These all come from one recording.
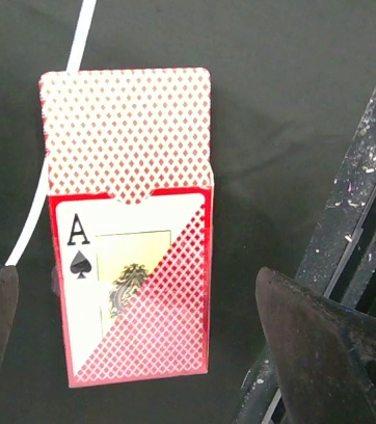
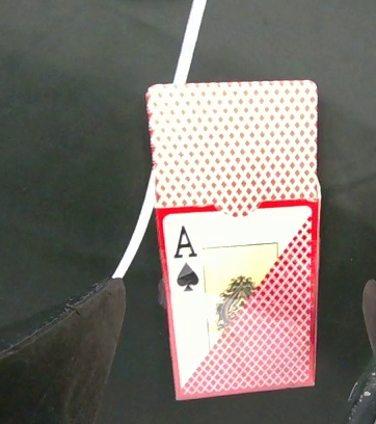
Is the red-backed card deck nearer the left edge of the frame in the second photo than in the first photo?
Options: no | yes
no
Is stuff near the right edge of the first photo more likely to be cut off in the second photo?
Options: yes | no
yes
